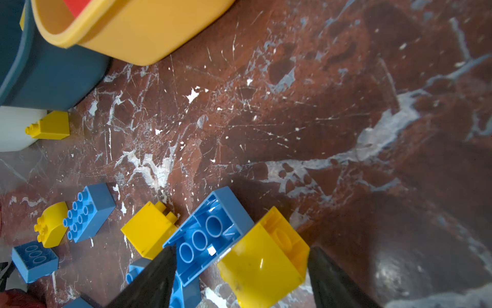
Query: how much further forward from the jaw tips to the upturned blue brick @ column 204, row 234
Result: 0.020m
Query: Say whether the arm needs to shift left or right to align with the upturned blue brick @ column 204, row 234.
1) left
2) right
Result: 1
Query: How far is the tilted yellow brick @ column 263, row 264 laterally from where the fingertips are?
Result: right by 0.013m
